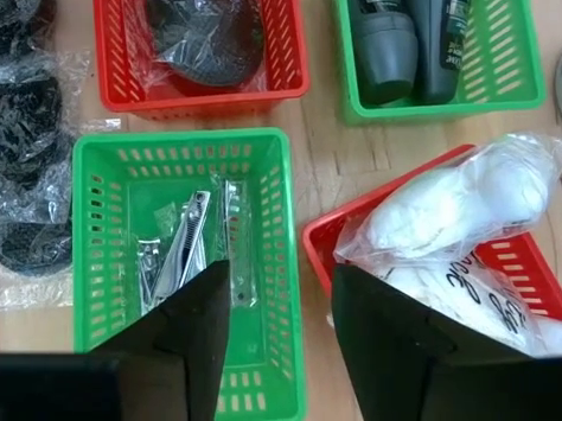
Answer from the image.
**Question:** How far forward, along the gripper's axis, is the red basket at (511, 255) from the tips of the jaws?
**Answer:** Roughly 3.9 in.

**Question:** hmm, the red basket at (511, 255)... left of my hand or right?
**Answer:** Right.

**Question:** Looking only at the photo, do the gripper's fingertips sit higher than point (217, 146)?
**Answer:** No.

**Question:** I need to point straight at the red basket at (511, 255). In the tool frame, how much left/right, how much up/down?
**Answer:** Right: 5.5 in, then down: 1.8 in.

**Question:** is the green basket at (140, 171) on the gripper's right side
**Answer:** No.

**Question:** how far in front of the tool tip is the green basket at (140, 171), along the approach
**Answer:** Roughly 5.4 in.

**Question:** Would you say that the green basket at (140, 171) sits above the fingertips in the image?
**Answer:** Yes.

